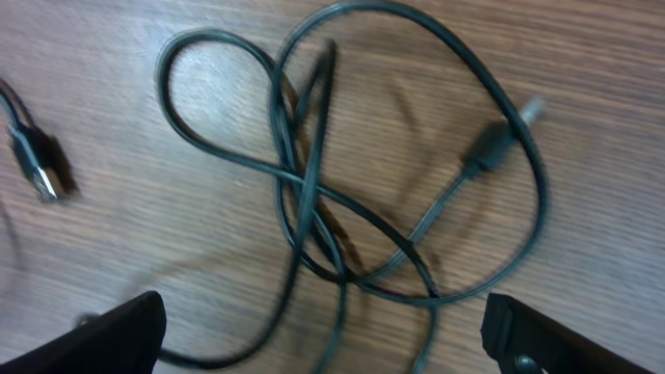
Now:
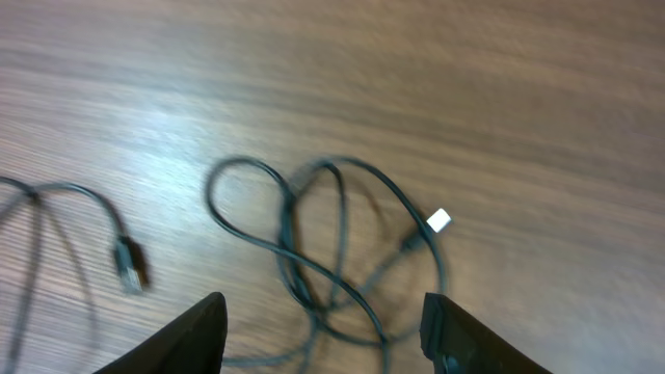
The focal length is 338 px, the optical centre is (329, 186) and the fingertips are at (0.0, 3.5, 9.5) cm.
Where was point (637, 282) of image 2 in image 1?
out of view
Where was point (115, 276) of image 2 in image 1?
[26, 181]
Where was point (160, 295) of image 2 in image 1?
[87, 205]
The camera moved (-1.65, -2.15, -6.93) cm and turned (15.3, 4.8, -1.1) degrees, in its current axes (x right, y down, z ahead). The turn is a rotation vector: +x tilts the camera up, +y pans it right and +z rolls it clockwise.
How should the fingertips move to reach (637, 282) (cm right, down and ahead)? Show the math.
Same point in image 1: out of view, so can't triangulate
Depth ~ 18.6 cm
Right of the camera ~ 17.2 cm
Down from the camera ~ 5.3 cm
Offset = (right, down, depth) - fingertips = (17.2, 5.3, 18.6) - (0.0, 3.5, 9.5) = (17.2, 1.8, 9.1) cm
If I closed now, would that point be between the fingertips? no
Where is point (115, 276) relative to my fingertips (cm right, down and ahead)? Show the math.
Same point in image 1: (26, 181)
Lens distortion: small
Corrected for the turn = (26, 181) rotated by (-15.3, -4.8, 1.1) degrees = (-41, 270)
Disparity in x = -41 - 115 = -156 px
Pixels from centre = -41 - 329 = -370 px
Depth = (focal length * move right - pixels from centre * move ahead) / disparity = (338 * (-1.65) - (-370) * (-6.93)) / (-156) = (-557.7 - 2564.1) / (-156) = -3121.8 / (-156) = 20.0 cm
Right of the camera ~ -12.8 cm
Down from the camera ~ 5.4 cm
Offset = (right, down, depth) - fingertips = (-12.8, 5.4, 20.0) - (0.0, 3.5, 9.5) = (-12.8, 1.9, 10.5) cm
If I closed now, would that point be between the fingertips? no
